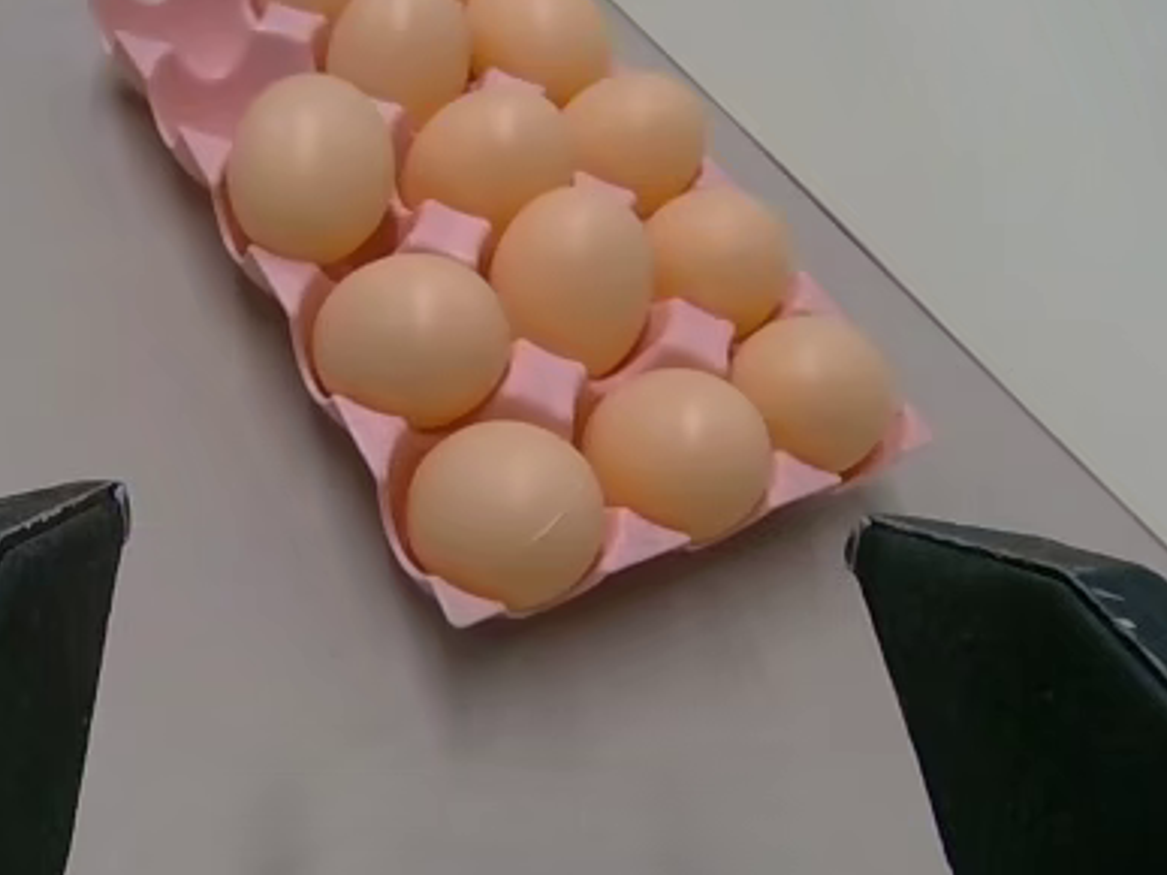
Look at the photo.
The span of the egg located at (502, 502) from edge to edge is 0.038 meters.
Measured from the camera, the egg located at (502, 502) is 0.228 meters away.
